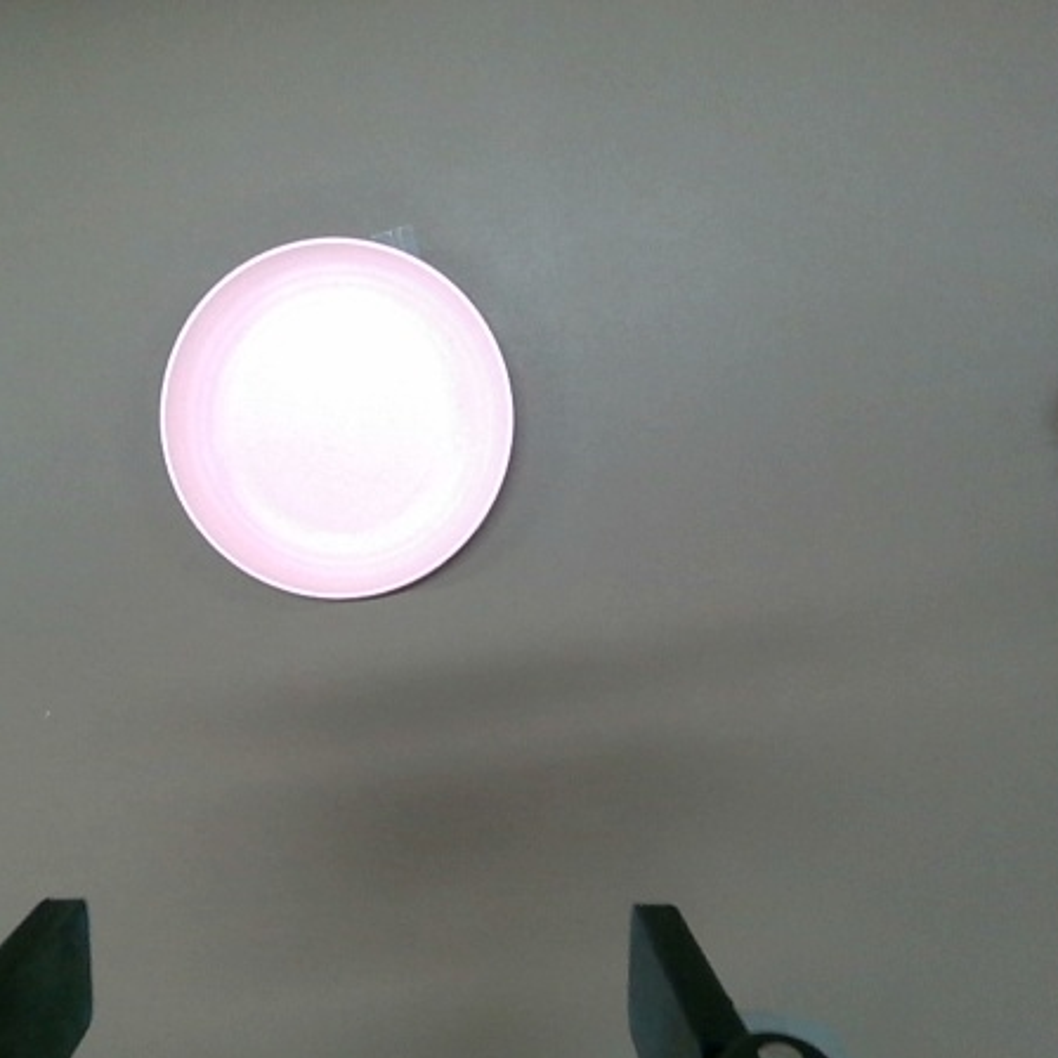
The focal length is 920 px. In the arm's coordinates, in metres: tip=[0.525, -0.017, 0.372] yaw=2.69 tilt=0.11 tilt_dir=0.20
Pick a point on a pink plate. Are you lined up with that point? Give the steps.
Pink plate: pixel (338, 419)
Going straight down, the gripper lands at: (459, 584)
Offset right in the image ≈ -0.066 m
Offset up in the image ≈ 0.096 m
Image right, in the arm's axes = (cos(yaw), sin(yaw)) = (cos(2.69), sin(2.69)) = (-0.900, 0.436)
Image up, in the arm's axes = (-sin(yaw), cos(yaw)) = (-0.436, -0.900)
Move = offset right · image right + offset up · image up = -0.066 · (-0.900, 0.436) + 0.096 · (-0.436, -0.900) = (0.018, -0.115) m
Target = tip + move = (0.525, -0.017) + (0.018, -0.115) = (0.543, -0.132) m
Length of the move = √(0.018² + (-0.115)²) = 0.116 m
Lined up (within 0.02 m)? 0.116 ≥ 0.02, so no
